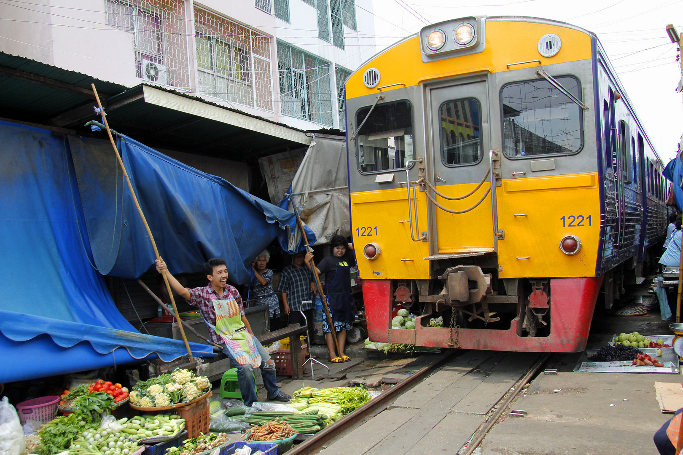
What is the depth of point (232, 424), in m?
4.332
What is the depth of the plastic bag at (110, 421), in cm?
379.7
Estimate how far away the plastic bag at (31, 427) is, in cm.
379.7
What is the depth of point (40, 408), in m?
3.934
